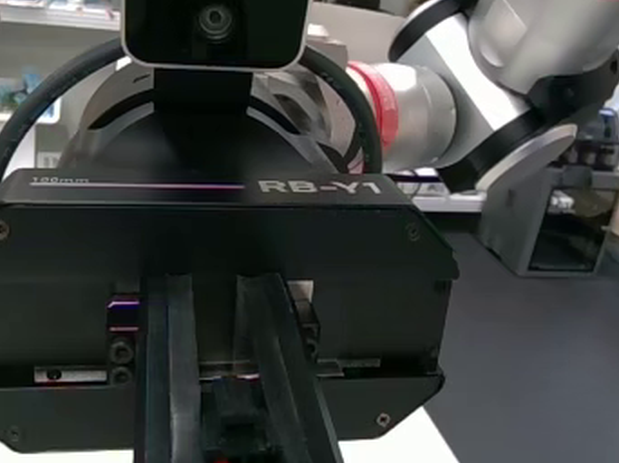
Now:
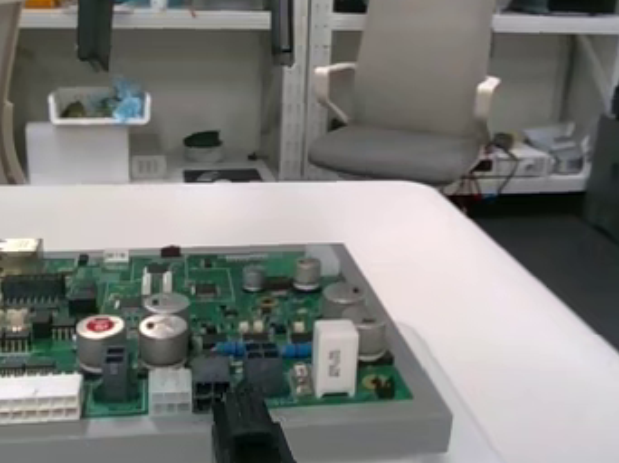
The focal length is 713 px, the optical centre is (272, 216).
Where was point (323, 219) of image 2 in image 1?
hidden
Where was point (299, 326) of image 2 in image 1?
out of view
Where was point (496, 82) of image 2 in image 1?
hidden
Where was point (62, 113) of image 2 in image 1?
out of view
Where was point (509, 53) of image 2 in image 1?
hidden
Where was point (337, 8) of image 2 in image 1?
hidden
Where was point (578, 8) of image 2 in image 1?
hidden
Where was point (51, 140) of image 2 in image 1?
out of view
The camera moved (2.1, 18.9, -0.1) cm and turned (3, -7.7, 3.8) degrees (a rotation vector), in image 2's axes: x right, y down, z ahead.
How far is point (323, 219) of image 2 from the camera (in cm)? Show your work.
Same point in image 1: hidden, so can't triangulate
Depth ≈ 90.0 cm
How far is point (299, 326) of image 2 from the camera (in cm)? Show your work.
Same point in image 1: out of view, so can't triangulate
Depth ≈ 30.2 cm
